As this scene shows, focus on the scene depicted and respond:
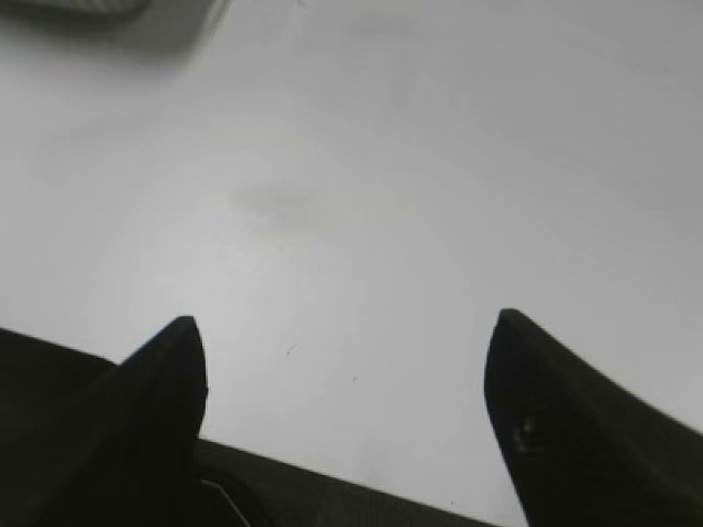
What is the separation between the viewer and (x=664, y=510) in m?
0.06

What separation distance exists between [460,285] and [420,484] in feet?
0.36

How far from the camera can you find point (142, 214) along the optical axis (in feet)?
1.07

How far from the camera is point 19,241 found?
31.8 cm

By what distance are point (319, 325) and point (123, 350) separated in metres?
0.11

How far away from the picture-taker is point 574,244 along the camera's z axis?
0.33 meters

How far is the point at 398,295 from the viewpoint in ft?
1.03

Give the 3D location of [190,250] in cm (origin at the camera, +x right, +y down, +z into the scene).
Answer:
(-9.4, -0.8, 31.9)

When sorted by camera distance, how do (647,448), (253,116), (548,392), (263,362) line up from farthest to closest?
1. (253,116)
2. (263,362)
3. (548,392)
4. (647,448)

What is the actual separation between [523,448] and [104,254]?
0.911ft

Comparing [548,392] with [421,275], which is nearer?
[548,392]

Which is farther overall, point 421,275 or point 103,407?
point 421,275

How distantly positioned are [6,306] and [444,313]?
244 millimetres

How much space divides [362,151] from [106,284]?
0.561ft

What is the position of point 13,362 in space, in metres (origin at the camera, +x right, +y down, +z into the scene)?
(-0.178, 0.052, 0.292)

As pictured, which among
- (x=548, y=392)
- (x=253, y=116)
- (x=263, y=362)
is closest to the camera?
(x=548, y=392)

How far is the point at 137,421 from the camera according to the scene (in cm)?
8.4

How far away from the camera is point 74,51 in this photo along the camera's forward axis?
1.197 ft

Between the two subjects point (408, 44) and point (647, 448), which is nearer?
point (647, 448)

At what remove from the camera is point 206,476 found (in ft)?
0.89

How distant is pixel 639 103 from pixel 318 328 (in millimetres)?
262

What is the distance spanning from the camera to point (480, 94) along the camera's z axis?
1.187ft

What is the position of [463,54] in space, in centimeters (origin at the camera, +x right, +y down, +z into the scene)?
(7.8, -14.5, 37.2)
